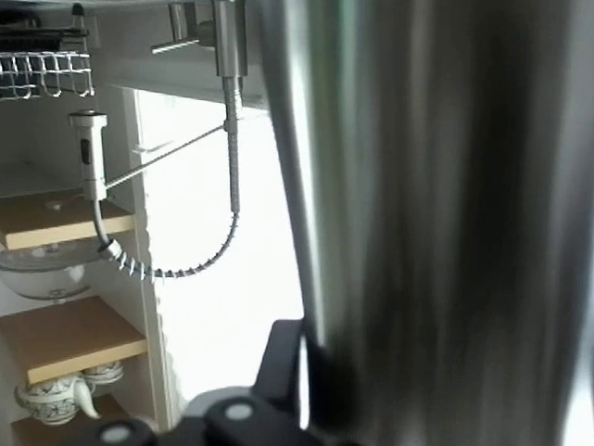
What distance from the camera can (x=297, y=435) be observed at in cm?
10.4

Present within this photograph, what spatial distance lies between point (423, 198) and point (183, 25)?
112.9 cm

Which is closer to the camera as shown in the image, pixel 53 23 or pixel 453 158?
pixel 453 158

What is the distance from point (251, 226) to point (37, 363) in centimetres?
78.4

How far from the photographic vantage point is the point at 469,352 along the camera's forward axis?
4.77 inches

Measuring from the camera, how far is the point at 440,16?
0.100m

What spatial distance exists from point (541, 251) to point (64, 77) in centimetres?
137.9

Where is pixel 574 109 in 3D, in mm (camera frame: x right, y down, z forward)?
(42, -17, 101)

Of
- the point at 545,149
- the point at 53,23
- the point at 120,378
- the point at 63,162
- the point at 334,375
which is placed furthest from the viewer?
the point at 63,162

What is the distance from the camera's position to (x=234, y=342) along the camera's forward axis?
1.577 m

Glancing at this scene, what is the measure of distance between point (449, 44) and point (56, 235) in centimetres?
176.5

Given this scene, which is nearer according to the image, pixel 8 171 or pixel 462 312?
pixel 462 312

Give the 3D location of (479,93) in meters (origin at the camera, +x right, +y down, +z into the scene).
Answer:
(0.028, -0.020, 0.103)

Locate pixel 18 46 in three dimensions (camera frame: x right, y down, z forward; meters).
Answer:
(-0.504, -0.320, 1.317)

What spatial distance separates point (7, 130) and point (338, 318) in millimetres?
2820

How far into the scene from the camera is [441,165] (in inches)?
4.28

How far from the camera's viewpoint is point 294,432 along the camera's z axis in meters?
0.105

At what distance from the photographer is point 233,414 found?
112 mm

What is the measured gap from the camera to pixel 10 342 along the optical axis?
76.03 inches

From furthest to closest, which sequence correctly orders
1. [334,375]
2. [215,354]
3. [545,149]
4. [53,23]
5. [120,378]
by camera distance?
[120,378]
[215,354]
[53,23]
[334,375]
[545,149]

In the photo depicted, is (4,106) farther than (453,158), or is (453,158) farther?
(4,106)

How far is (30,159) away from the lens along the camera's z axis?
2774mm
